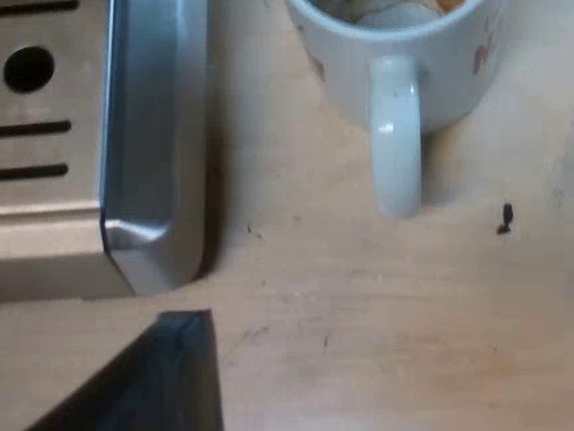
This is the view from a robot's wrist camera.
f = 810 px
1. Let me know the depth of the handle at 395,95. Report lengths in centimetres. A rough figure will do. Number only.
26
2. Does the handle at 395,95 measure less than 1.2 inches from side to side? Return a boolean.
true
